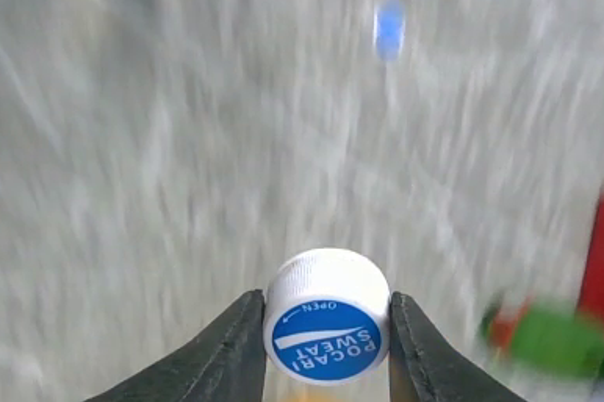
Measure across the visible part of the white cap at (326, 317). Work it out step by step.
Physical size ≈ 3.2 cm
Opposite edges: (324, 384), (329, 249)
Size in the image = √((329 - 324)² + (384 - 249)²) = 135 px
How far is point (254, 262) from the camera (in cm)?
44.5
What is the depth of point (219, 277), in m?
0.43
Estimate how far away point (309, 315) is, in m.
0.13
